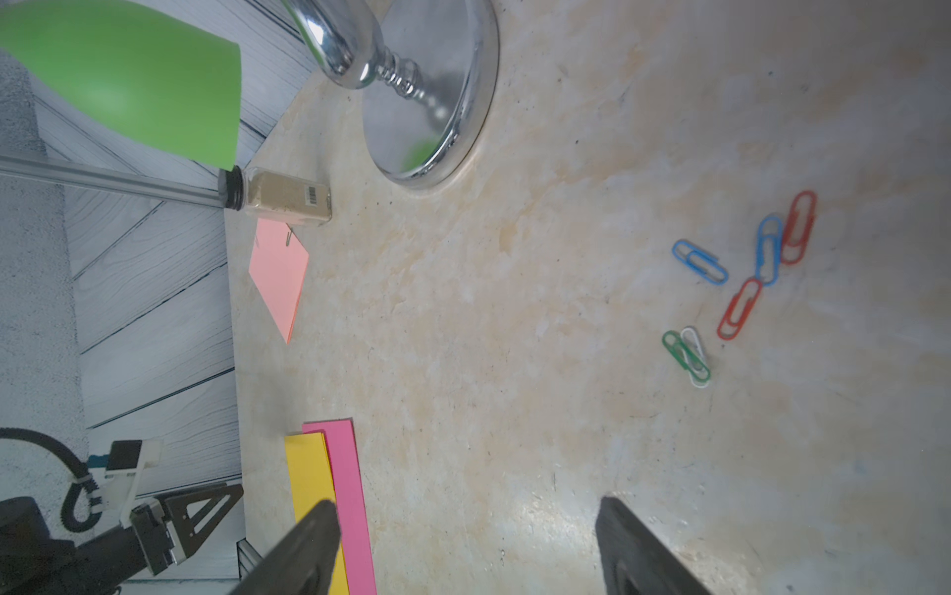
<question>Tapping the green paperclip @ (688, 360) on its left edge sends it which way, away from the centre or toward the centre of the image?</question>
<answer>away from the centre</answer>
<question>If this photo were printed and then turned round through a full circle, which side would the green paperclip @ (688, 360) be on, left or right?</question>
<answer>right</answer>
